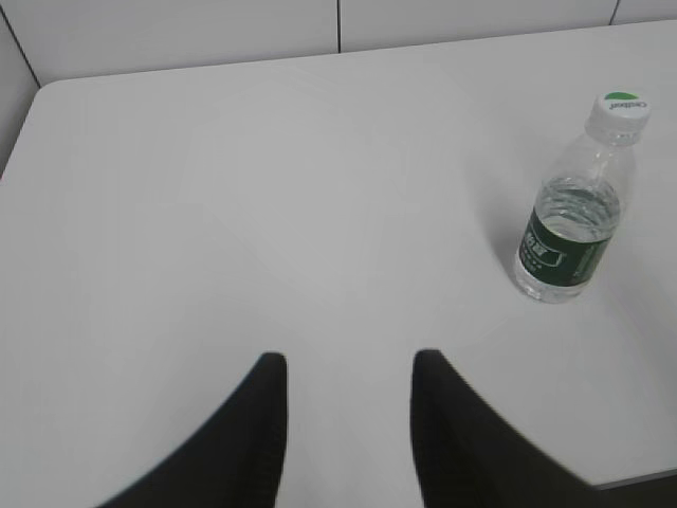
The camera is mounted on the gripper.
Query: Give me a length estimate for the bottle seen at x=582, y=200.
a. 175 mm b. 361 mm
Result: a
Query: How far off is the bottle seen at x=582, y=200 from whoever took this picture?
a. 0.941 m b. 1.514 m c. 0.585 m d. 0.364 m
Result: d
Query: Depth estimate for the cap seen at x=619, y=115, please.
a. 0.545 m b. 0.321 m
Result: b
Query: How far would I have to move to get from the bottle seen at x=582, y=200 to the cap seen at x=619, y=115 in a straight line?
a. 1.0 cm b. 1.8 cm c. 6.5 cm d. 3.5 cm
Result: c
